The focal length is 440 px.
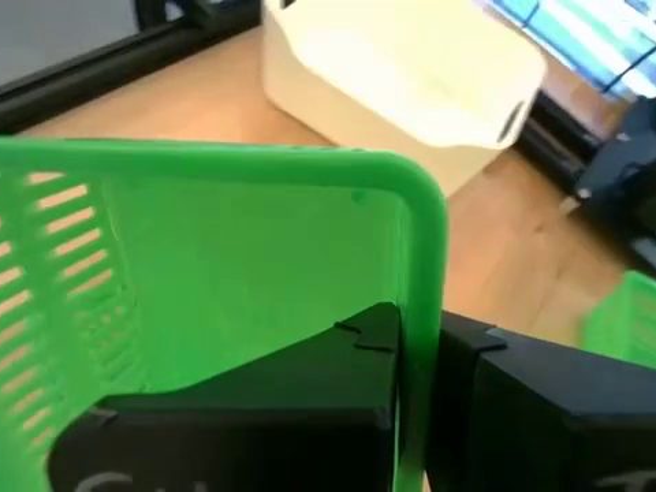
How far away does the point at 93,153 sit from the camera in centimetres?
7.9

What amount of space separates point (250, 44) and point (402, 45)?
0.15 m

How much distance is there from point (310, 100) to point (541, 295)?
0.816 feet

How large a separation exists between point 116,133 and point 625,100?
53.3 cm

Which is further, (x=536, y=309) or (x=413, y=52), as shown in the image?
(x=413, y=52)

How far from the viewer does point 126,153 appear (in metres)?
0.08

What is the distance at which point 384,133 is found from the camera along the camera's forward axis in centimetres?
34.1

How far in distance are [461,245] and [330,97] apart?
16.0cm

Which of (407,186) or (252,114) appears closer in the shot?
(407,186)

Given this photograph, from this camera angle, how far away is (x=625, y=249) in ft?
1.27

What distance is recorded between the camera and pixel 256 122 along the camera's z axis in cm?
40.3

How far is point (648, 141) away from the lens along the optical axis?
0.42m

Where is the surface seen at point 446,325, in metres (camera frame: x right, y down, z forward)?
(0.020, 0.014, 0.075)

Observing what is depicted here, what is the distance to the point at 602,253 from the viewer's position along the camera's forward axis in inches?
15.21

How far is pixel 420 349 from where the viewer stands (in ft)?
0.23

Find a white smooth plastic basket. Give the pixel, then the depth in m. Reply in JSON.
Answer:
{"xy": [392, 82], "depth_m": 0.451}

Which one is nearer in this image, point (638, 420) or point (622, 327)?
point (638, 420)

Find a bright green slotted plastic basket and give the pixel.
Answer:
[189,275]

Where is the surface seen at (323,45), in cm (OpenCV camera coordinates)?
(-0.4, -20.5, 45.6)
